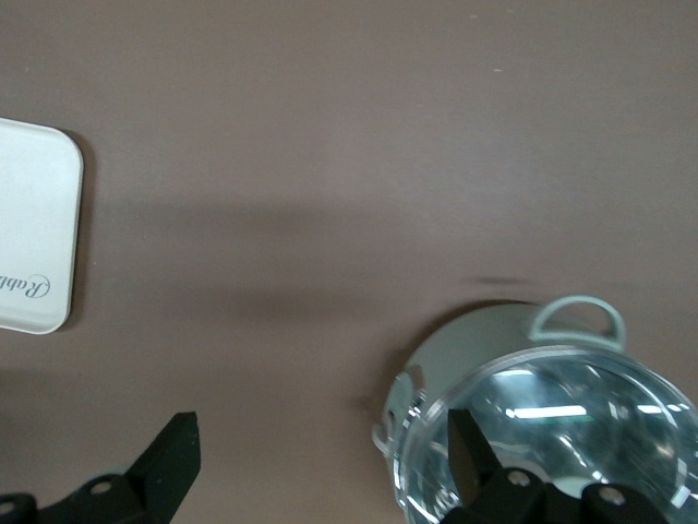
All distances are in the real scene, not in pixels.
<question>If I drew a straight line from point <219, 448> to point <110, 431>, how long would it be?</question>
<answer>About 5.0 inches.</answer>
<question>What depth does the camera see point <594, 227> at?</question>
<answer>About 16.7 inches.</answer>
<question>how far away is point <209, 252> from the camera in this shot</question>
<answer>About 17.5 inches.</answer>
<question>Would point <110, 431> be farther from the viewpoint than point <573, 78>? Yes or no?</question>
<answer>Yes.</answer>
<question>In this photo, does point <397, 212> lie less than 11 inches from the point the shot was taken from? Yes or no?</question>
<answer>No.</answer>
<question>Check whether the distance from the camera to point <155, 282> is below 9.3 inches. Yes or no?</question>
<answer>No.</answer>
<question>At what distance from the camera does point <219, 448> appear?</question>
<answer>About 18.8 inches.</answer>
